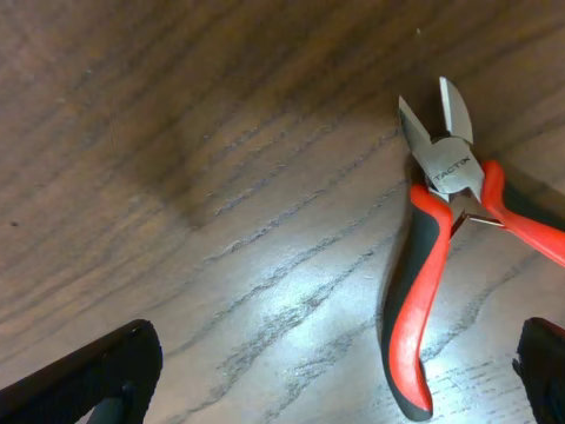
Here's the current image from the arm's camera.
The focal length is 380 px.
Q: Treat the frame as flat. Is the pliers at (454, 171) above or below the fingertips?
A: The pliers at (454, 171) appears above the fingertips in the frame.
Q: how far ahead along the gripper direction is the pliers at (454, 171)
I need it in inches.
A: 0.9 in forward.
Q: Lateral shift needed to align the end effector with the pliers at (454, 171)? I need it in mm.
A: Roughly 32 mm right for the pliers at (454, 171).
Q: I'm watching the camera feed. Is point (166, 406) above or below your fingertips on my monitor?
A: Point (166, 406) appears below the fingertips in the photo.
